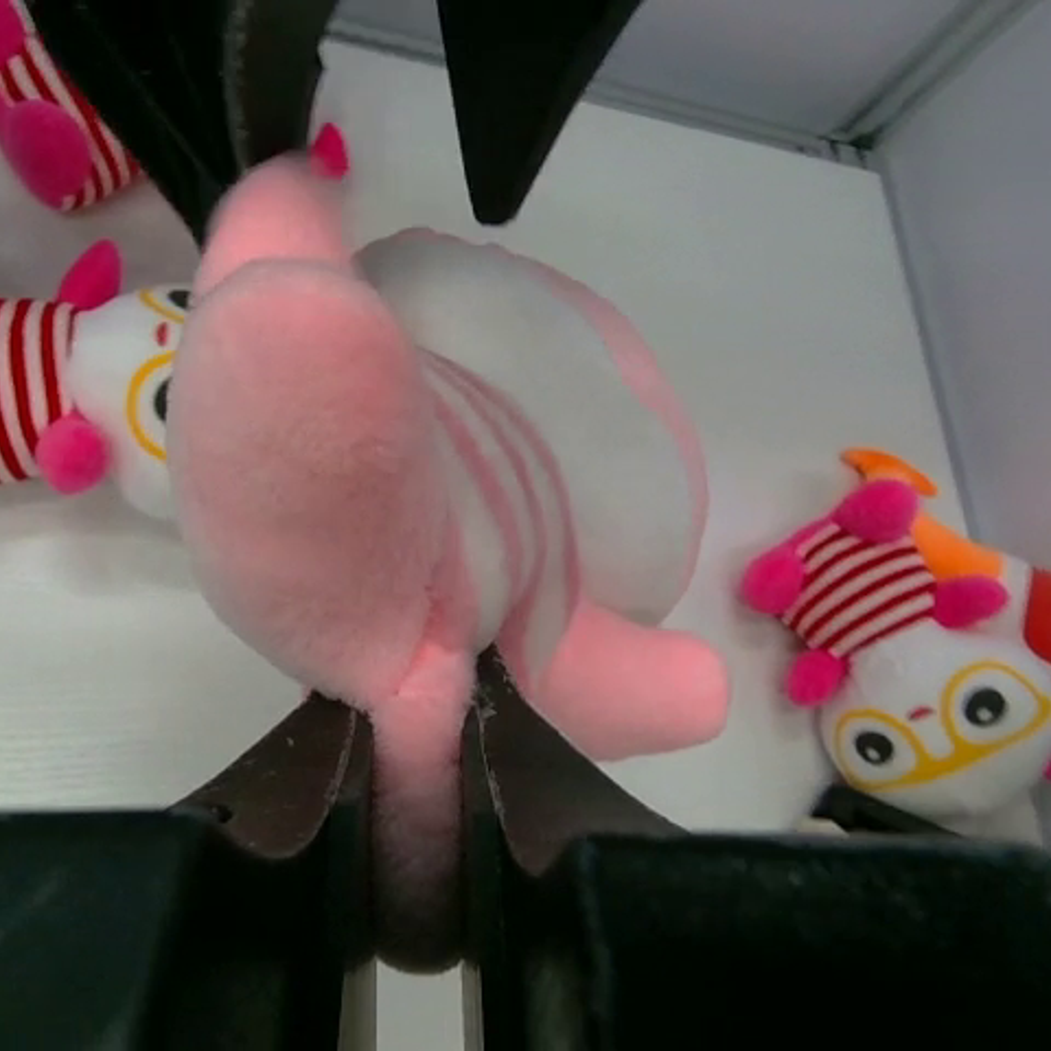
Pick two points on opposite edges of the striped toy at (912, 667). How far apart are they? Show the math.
Real size ≈ 18.5 cm
Endpoints: (818, 519), (1002, 807)
Size in pixels = √((1002 - 818)² + (807 - 519)²) = 342 px
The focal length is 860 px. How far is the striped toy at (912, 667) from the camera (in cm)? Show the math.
Depth = focal length × real size / size in pixels = 860 × 18.5 / 342 = 46.5 cm
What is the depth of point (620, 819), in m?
0.074
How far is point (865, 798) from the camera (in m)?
0.492
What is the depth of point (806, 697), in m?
0.495
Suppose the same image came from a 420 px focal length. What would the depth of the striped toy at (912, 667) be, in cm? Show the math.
Depth = focal length × real size / size in pixels = 420 × 18.5 / 342 = 22.7 cm
